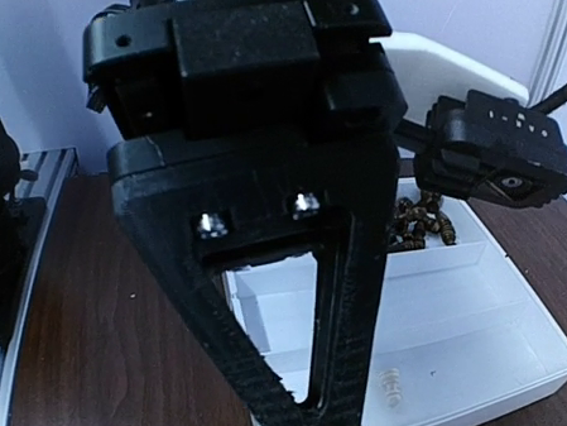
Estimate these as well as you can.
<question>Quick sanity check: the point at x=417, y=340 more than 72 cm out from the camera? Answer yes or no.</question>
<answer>no</answer>
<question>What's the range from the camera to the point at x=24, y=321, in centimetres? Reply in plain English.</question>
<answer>The point at x=24, y=321 has a depth from the camera of 32.3 cm.</answer>
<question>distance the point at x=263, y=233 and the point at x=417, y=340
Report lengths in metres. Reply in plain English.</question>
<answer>The Euclidean distance from the point at x=263, y=233 to the point at x=417, y=340 measures 0.294 m.</answer>
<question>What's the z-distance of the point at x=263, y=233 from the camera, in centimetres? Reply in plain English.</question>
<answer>In camera coordinates, the point at x=263, y=233 has a depth of 9.4 cm.</answer>
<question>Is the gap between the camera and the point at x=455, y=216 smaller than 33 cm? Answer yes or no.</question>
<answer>no</answer>
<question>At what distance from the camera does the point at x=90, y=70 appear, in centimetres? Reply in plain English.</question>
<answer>Seen from the camera, the point at x=90, y=70 lies at a depth of 7.3 cm.</answer>
